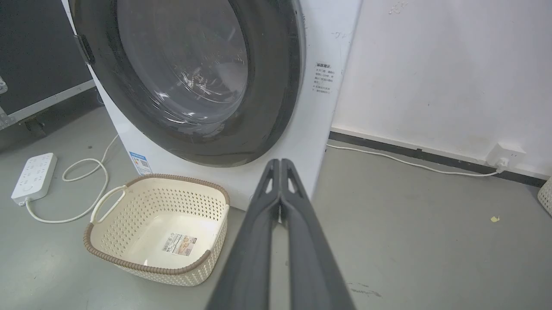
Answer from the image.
Q1. From this vantage point, how far off is pixel (190, 250)? Roughly is fine. Answer in a sentence.
A1. The camera is 0.58 metres from pixel (190, 250).

Q2. I want the one farther from the camera, pixel (385, 286) or pixel (89, 18). Answer in a sentence.
A2. I think pixel (385, 286).

Q3. Would you say pixel (349, 22) is behind pixel (457, 228), depth-wise, from the camera's view? Yes or no?
A3. No.

Q4. Let me know the depth of pixel (236, 221). Roughly is fine. Answer in a sentence.
A4. The camera is 0.66 metres from pixel (236, 221).

Q5. What's the range from the camera to pixel (435, 140)? Roughly is fine. Answer in a sentence.
A5. Pixel (435, 140) sits about 0.85 metres away.

Q6. If you stretched a string from pixel (457, 228) straight to pixel (236, 221), how long would it be? Roughly is fine. Tell me briefly.
A6. 0.73 metres or so.

Q7. How much distance lies between pixel (190, 250) and pixel (349, 22), point to point? Roughly is fine. Tell me briefly.
A7. Straight line: 0.63 metres.

